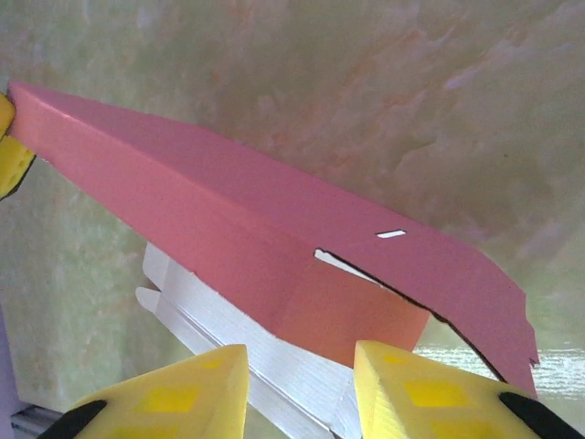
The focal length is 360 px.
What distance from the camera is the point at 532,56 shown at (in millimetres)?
166

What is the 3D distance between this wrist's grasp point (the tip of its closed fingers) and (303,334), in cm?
0.8

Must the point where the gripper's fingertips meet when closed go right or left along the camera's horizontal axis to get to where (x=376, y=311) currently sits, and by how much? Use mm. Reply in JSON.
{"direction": "right", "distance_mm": 21}

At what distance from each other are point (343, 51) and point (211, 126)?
11.9cm

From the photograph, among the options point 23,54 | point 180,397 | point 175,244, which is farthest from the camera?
point 23,54

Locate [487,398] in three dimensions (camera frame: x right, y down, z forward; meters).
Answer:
(0.034, 0.031, 0.062)

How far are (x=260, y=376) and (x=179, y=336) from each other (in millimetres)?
94

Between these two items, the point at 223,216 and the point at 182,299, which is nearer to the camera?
the point at 223,216

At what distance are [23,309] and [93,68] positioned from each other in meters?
0.39

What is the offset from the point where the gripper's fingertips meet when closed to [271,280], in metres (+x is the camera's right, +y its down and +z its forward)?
(-0.008, -0.020, 0.007)

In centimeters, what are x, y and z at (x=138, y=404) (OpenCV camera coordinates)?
(-2.8, 3.3, 6.4)

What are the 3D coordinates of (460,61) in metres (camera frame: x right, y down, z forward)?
(0.085, -0.082, 0.182)

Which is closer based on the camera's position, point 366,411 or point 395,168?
point 366,411

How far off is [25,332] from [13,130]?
48.3cm

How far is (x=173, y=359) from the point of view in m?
0.34

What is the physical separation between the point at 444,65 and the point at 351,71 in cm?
5.4

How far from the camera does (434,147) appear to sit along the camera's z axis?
193mm

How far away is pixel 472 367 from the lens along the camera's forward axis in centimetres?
19.2

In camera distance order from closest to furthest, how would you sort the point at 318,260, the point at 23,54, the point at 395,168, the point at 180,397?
the point at 180,397 < the point at 318,260 < the point at 395,168 < the point at 23,54

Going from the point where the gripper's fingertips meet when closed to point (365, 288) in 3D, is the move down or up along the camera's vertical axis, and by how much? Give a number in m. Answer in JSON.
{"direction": "up", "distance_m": 0.018}

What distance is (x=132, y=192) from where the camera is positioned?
0.426 feet

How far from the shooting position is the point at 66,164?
6.09 inches

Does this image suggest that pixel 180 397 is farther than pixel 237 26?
No

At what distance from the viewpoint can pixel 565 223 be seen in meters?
0.17

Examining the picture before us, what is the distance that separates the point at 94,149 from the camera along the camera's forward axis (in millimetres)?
142

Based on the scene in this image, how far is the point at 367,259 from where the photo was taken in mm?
107

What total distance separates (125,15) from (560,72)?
347 millimetres
